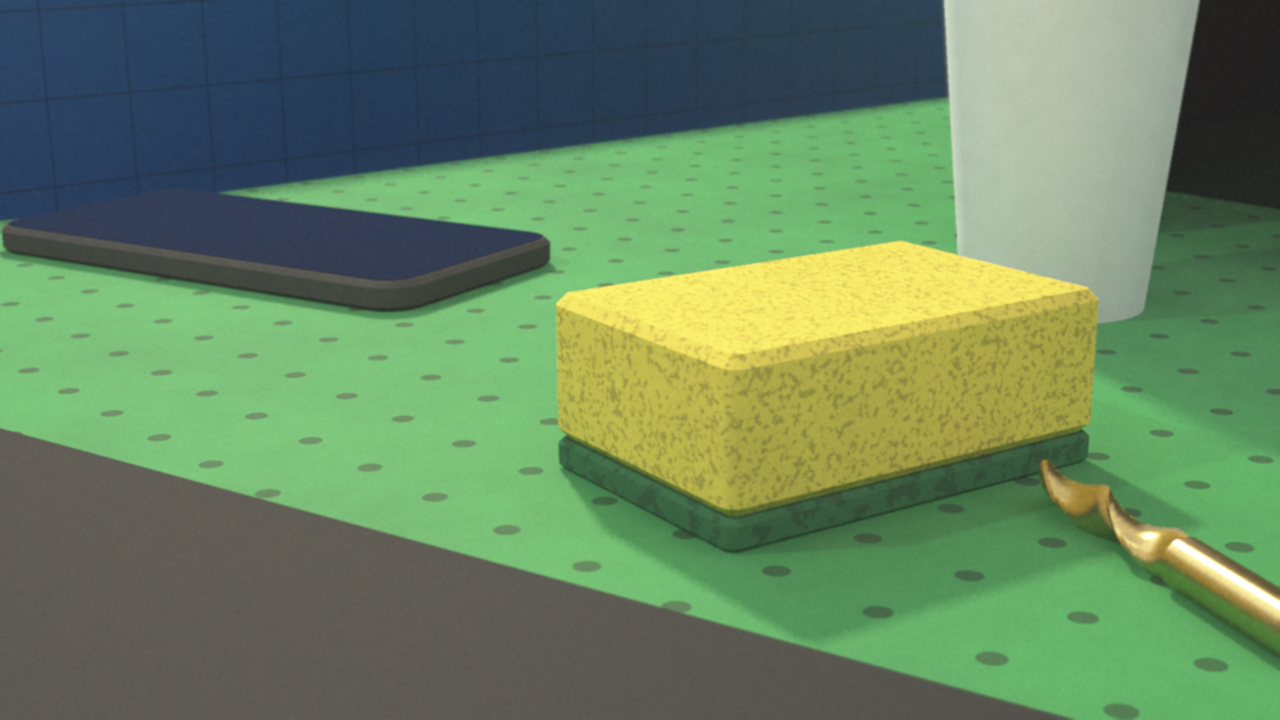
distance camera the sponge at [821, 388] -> 29.0 centimetres.
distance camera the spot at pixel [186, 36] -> 71.1 centimetres.
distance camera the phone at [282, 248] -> 48.4 centimetres.
